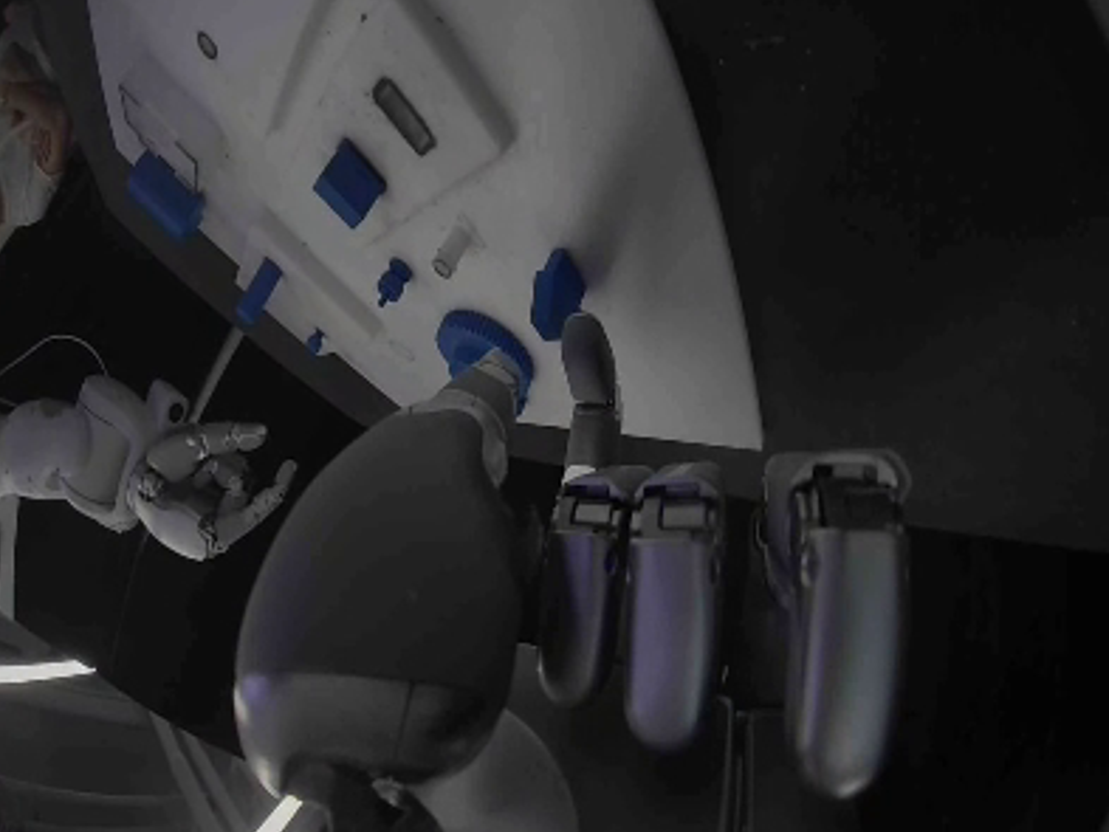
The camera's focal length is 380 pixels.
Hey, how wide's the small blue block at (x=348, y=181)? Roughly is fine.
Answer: 19 mm
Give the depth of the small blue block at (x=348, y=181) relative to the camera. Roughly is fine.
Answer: 121 mm
